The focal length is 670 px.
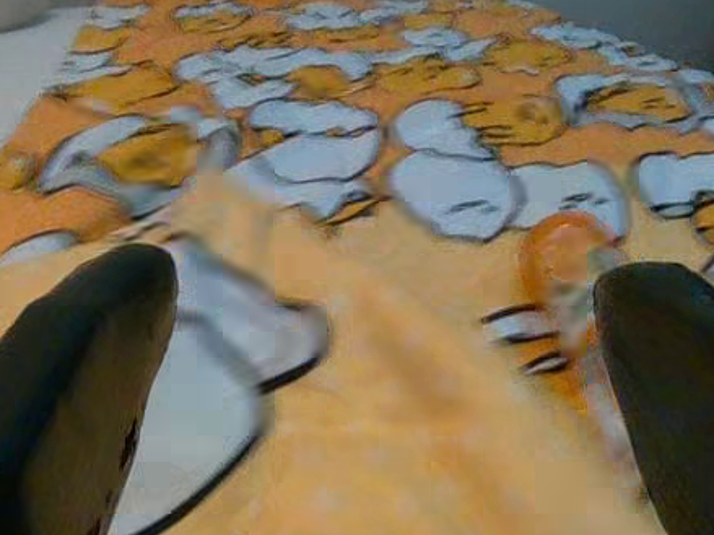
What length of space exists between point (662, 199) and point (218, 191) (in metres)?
0.362

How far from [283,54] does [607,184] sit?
0.501 m

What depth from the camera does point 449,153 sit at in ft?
2.022

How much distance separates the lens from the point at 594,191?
55.5 cm

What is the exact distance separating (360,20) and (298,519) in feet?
3.159

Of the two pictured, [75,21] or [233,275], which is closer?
[233,275]

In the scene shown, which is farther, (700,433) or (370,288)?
(370,288)

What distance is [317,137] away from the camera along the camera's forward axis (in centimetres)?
64.8

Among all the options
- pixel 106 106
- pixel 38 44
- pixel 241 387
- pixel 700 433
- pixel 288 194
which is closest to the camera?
pixel 700 433

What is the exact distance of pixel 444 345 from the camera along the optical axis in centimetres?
31.0

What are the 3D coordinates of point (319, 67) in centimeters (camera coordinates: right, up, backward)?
(-4.8, 26.0, -84.8)

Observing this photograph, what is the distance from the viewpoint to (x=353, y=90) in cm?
78.0

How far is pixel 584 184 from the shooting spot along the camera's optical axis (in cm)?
56.4

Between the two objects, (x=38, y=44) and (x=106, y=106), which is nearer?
(x=106, y=106)

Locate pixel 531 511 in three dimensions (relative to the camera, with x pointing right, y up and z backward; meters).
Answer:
(0.063, -0.089, -0.251)

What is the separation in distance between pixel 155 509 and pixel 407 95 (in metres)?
0.599

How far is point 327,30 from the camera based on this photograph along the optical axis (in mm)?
1017

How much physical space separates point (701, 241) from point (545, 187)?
0.406 feet

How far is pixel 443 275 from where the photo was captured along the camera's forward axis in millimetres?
451

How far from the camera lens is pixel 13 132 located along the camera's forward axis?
2.086ft

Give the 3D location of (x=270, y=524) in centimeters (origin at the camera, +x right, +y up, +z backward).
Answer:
(-3.3, -9.9, -26.1)

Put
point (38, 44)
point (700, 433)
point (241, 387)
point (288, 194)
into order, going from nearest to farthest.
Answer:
point (700, 433) → point (241, 387) → point (288, 194) → point (38, 44)

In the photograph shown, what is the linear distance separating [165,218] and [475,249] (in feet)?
0.720
